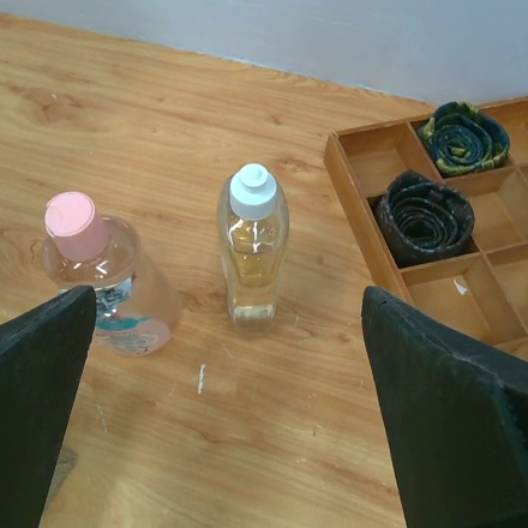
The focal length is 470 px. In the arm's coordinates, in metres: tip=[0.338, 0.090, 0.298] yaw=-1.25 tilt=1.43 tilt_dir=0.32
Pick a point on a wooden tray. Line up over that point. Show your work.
Wooden tray: at (521, 287)
Where the gripper would land: (233, 442)
Error right in the picture: about 0.282 m
Error up in the picture: about 0.139 m
Picture right, in the arm's axes = (cos(yaw), sin(yaw)) = (cos(-1.25), sin(-1.25)) = (0.315, -0.949)
Picture up, in the arm's axes = (-sin(yaw), cos(yaw)) = (0.949, 0.315)
Move = error right * picture right + error up * picture up = 0.282 * (0.315, -0.949) + 0.139 * (0.949, 0.315) = (0.221, -0.224) m
Goal = tip + move = (0.338, 0.090) + (0.221, -0.224) = (0.559, -0.134) m
Length of the move = sqrt(0.221^2 + (-0.224)^2) = 0.315 m
Lined up before the move (within 0.02 m)? 0.315 >= 0.02, so no
